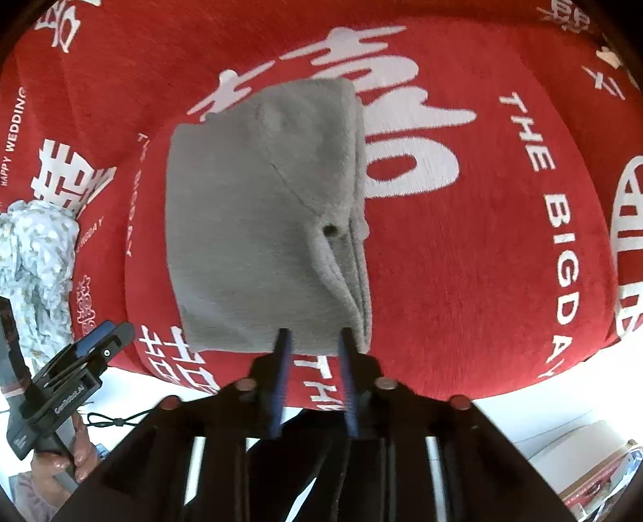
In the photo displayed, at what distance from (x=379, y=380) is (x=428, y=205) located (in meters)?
0.156

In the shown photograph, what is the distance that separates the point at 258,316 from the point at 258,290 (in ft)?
0.071

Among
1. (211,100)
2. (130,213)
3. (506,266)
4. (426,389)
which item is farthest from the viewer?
(130,213)

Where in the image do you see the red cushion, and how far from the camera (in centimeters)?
(483, 260), 17.5 centimeters

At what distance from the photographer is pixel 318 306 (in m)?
0.181

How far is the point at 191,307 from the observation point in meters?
0.231

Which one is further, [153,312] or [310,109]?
[153,312]

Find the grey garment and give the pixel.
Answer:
[267, 215]

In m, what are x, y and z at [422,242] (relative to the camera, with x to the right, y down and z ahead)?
(0.082, -0.016, 0.192)

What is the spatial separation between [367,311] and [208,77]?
41.7 centimetres

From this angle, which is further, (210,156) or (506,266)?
(210,156)

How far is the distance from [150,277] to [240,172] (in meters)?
0.250

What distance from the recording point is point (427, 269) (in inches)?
7.49

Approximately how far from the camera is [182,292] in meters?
0.235

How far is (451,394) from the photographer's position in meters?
0.195

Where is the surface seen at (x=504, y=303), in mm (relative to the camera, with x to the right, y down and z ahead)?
(153, 34, 168)

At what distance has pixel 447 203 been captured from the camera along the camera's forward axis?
0.610ft

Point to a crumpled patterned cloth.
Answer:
[34,256]

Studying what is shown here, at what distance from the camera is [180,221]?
232mm

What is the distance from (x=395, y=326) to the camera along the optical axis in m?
0.199
